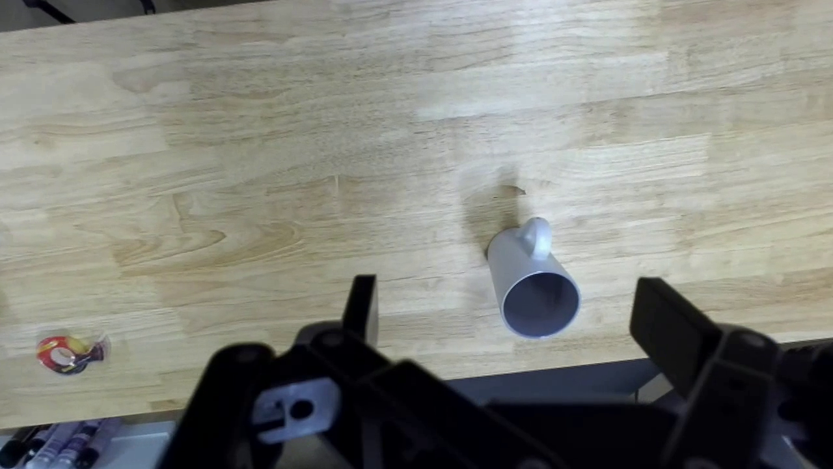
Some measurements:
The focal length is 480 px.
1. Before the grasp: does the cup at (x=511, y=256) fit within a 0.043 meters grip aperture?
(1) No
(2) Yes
(1) No
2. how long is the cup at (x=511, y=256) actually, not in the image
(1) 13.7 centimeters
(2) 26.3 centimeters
(1) 13.7 centimeters
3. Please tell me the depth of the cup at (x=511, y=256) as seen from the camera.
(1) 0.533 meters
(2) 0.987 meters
(1) 0.533 meters
